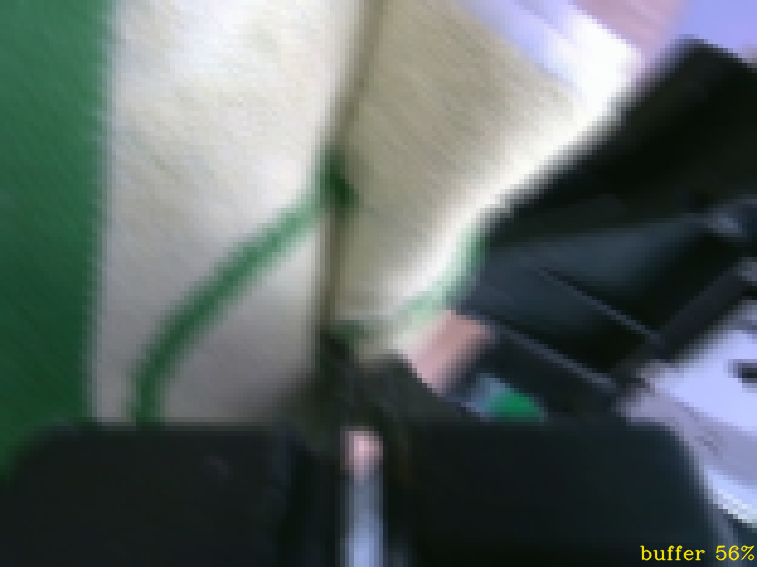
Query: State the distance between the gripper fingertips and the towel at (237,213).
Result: About 72 millimetres.
